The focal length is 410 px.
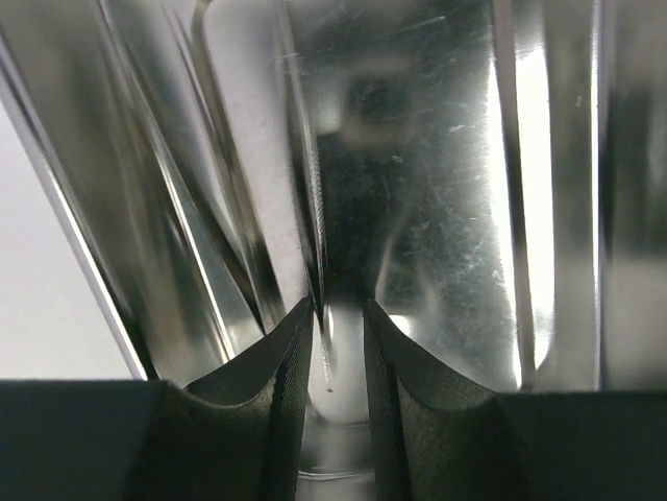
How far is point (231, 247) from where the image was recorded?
0.491ft

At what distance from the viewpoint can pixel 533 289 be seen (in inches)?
5.64

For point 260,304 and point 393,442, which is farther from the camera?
point 260,304

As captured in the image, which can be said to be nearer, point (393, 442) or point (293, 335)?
point (393, 442)

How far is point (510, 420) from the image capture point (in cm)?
3.2

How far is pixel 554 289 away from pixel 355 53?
4.10 inches

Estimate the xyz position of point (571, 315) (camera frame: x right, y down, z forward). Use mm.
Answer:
(84, 23, 146)

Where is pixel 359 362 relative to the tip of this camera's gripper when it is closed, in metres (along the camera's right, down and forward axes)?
(0.008, 0.023, 0.012)

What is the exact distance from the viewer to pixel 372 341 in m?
0.11

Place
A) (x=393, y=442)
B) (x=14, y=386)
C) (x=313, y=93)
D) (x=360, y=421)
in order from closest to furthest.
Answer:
(x=14, y=386) < (x=393, y=442) < (x=313, y=93) < (x=360, y=421)

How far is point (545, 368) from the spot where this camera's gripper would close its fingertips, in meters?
0.08

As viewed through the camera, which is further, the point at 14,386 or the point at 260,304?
the point at 260,304

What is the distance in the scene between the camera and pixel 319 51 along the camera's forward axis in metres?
0.12

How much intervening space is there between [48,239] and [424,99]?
5.77 inches

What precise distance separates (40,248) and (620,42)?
20.9 centimetres

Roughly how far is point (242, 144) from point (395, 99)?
5.2 centimetres

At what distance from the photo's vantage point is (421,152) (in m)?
0.13

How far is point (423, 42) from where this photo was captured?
12.0 cm

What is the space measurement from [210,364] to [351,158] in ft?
0.32

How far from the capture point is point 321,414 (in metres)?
0.17

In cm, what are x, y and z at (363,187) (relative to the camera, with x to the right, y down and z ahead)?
(0.8, -2.2, 13.6)

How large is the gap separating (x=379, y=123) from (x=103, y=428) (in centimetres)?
11.5

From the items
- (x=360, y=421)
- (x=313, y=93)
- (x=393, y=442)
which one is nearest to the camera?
(x=393, y=442)

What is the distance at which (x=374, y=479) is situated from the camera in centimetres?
17.9

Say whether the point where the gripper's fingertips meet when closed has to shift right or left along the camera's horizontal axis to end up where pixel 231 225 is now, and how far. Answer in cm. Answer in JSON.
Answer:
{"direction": "left", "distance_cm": 3.8}

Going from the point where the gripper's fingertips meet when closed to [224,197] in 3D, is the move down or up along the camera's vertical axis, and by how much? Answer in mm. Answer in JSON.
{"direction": "up", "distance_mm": 40}

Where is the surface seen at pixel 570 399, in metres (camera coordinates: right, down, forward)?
(0.019, 0.012, 0.033)
